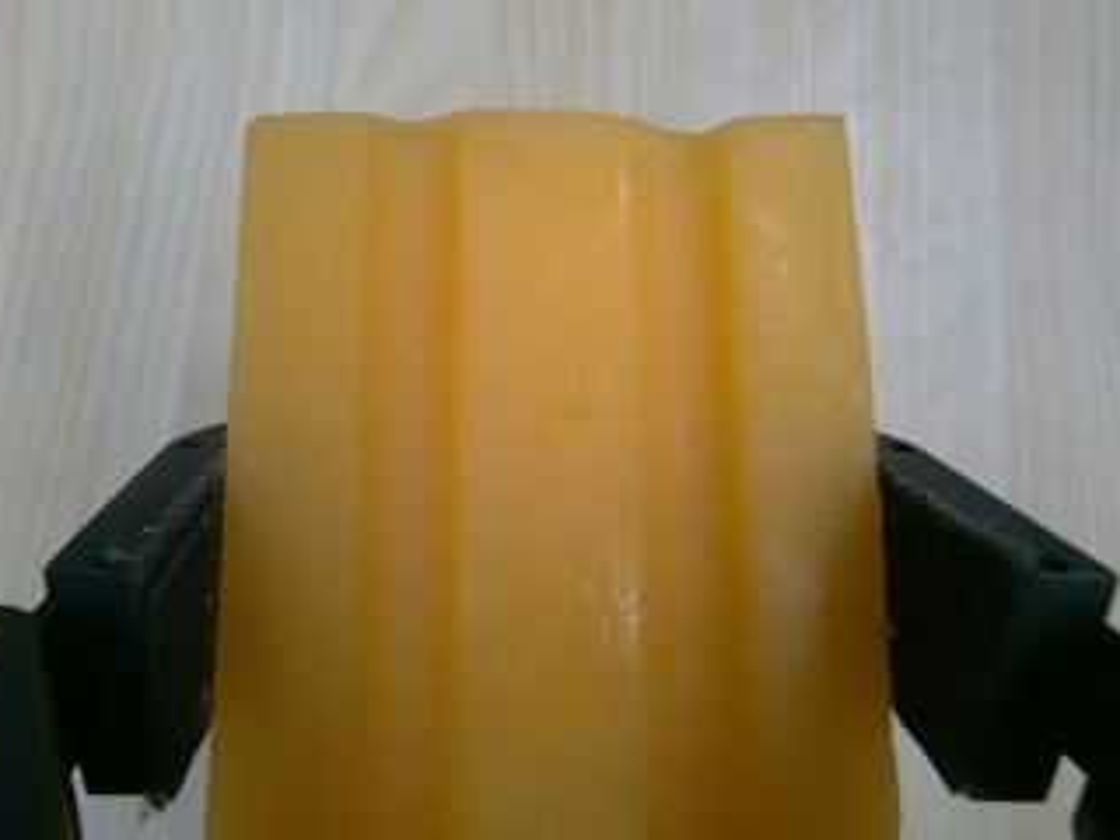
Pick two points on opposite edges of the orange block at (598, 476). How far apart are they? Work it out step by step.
True size ≈ 6.6 cm
Edge pixels: (225, 476), (876, 476)
Size in pixels = 876 − 225 = 651 px
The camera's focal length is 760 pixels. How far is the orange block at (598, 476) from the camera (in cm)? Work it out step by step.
Depth = focal length × true size ÷ size in pixels = 760 × 6.6 ÷ 651 = 7.7 cm
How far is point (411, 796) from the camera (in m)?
0.07
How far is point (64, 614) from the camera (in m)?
0.07
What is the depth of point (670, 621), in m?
0.07
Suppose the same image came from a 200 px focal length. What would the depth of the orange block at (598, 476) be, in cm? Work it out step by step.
Depth = focal length × true size ÷ size in pixels = 200 × 6.6 ÷ 651 = 2.0 cm
